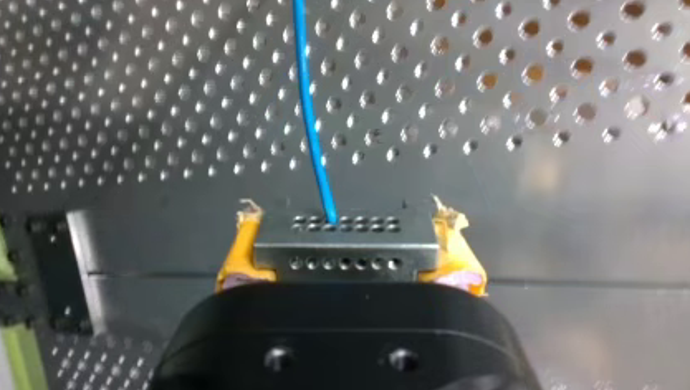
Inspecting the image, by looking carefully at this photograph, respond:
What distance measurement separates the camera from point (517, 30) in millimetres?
228

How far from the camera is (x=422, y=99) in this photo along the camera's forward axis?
0.250 m

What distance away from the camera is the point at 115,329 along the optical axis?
1.245 feet

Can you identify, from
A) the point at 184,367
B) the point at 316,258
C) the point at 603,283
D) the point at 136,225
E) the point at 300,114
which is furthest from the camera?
the point at 136,225

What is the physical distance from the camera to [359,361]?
71 millimetres

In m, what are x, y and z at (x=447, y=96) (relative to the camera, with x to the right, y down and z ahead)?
(0.050, -0.048, 0.244)

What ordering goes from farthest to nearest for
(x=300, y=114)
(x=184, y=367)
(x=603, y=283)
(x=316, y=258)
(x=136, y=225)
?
(x=136, y=225), (x=300, y=114), (x=603, y=283), (x=316, y=258), (x=184, y=367)

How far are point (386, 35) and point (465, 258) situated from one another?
16.7cm

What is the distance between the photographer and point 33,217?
1.279 ft

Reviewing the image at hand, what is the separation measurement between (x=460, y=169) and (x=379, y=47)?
75mm

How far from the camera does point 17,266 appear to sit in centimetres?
42.0

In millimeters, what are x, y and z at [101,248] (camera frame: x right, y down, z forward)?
(-180, 40, 371)

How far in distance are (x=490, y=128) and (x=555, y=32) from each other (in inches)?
1.92

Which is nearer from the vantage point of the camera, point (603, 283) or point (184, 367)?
point (184, 367)

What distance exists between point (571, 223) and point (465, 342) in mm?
177

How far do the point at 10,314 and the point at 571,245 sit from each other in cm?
45.1

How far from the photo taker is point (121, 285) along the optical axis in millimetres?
368

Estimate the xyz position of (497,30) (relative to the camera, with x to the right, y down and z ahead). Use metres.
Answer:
(0.070, -0.076, 0.232)

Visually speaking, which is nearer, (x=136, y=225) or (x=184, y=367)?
(x=184, y=367)

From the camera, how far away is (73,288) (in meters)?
0.386

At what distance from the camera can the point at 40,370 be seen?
1.412 feet

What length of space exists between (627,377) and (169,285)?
11.04 inches

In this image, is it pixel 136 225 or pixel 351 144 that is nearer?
pixel 351 144
